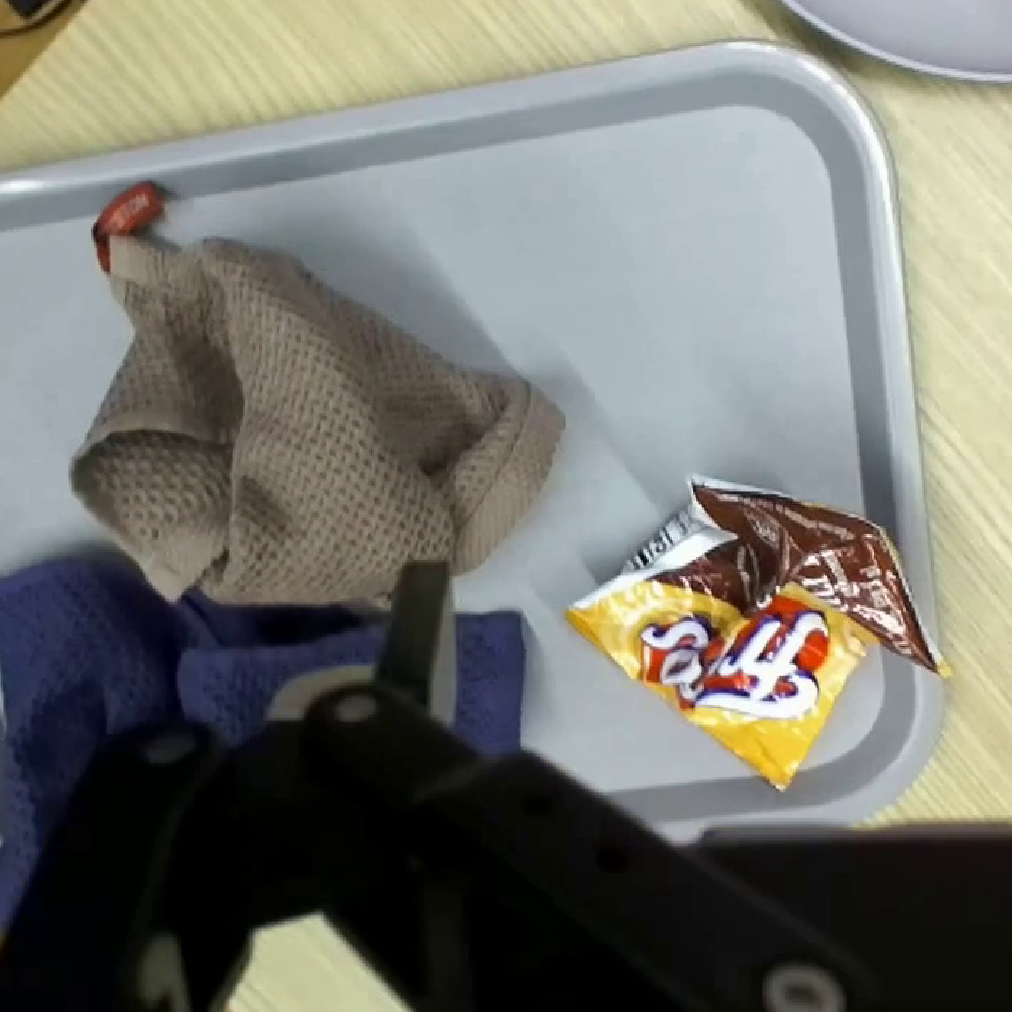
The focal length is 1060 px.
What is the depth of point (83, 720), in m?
0.41
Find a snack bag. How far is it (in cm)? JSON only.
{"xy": [744, 608], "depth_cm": 38.9}
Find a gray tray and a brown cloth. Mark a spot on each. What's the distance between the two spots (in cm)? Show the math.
Gray tray: pixel (610, 225), depth ≈ 40.1 cm
Brown cloth: pixel (301, 456), depth ≈ 34.7 cm
Offset in the image plane ≈ 13.8 cm
Depth offset = 40.1 − 34.7 = 5.4 cm
Distance = √(offset in the image plane² + depth offset²) = √(13.8² + 5.4²) = 14.8 cm
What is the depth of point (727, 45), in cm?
37.1
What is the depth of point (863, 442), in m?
0.41
